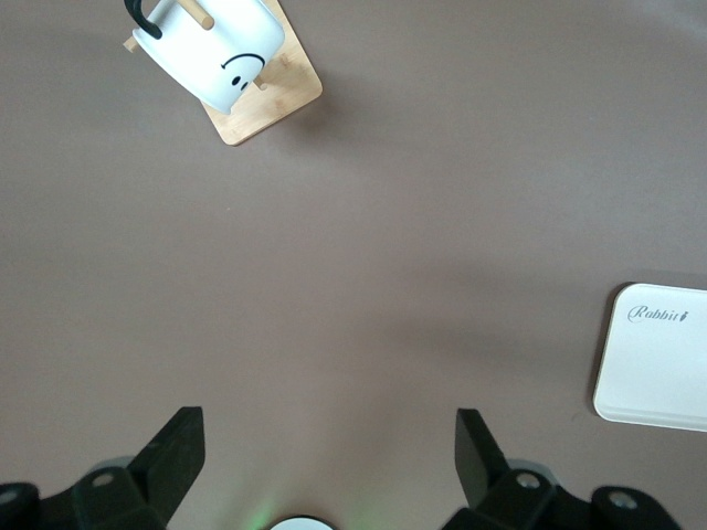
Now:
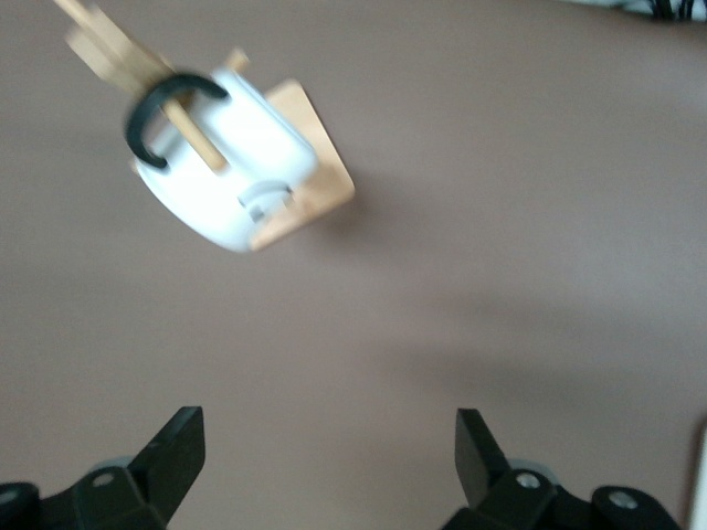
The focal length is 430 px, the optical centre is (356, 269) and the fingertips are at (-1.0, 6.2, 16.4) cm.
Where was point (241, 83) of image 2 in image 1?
out of view
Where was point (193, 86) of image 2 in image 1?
out of view
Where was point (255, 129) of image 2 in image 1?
[232, 0]
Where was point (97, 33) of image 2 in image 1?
out of view
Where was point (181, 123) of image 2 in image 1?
out of view
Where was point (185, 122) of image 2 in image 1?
out of view
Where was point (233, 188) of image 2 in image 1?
[217, 50]
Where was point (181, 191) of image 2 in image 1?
[175, 53]
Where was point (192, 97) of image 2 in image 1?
out of view
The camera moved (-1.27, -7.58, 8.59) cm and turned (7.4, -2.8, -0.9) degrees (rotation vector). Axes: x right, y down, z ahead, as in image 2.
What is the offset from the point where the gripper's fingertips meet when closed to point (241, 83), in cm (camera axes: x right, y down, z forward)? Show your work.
Match in image 1: out of view, so can't triangulate
Depth by eye ≈ 26.3 cm
Right of the camera = (x - centre x) * depth / focal length = (241 - 356) * 26.3 / 430 = -7.0 cm
Down from the camera = (y - centre y) * depth / focal length = (83 - 269) * 26.3 / 430 = -11.4 cm
From the fingertips = (right, down, depth) - fingertips = (-7.0, -11.4, 26.3) - (-1.0, 6.2, 16.4) = (-6.0, -17.6, 9.9) cm
Would the fingertips close on that exact spot? no
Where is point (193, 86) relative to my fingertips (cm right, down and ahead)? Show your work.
Match in image 1: out of view, so can't triangulate
Depth by eye ≈ 24.2 cm
Right of the camera ≈ -9.3 cm
Down from the camera ≈ -10.4 cm
From the fingertips = (right, down, depth) - fingertips = (-9.3, -10.4, 24.2) - (-1.0, 6.2, 16.4) = (-8.3, -16.6, 7.8) cm
Would the fingertips close on that exact spot? no
